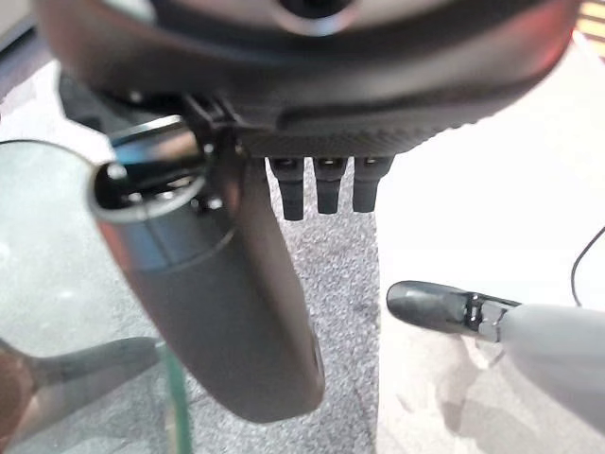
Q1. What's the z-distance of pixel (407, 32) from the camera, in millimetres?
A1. 42 mm

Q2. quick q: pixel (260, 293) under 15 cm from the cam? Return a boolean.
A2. true

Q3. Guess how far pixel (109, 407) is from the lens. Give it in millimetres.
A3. 463 mm

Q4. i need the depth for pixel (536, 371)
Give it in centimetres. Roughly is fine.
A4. 18 cm

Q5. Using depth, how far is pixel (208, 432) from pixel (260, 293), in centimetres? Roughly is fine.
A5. 45 cm

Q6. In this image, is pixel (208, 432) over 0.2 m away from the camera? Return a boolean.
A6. true

